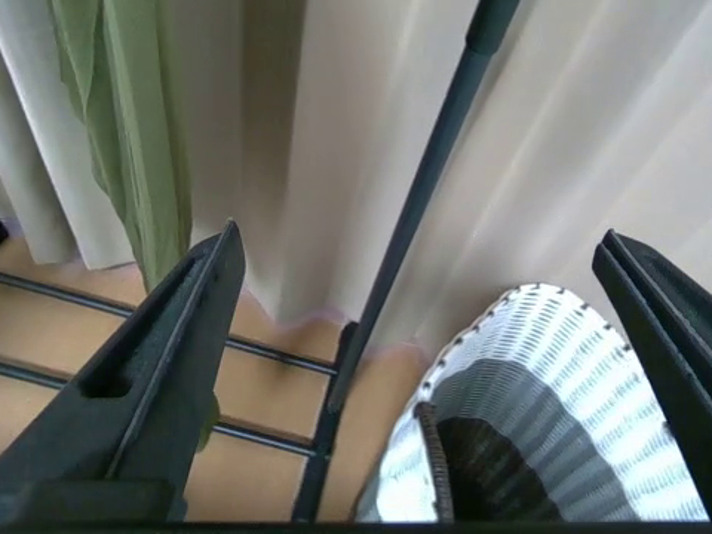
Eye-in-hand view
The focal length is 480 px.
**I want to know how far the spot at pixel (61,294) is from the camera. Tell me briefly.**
Maybe 34.9 inches.

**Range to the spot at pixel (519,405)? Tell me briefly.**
Estimated at 29.1 inches.

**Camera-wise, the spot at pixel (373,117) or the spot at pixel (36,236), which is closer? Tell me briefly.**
The spot at pixel (373,117) sits closer.

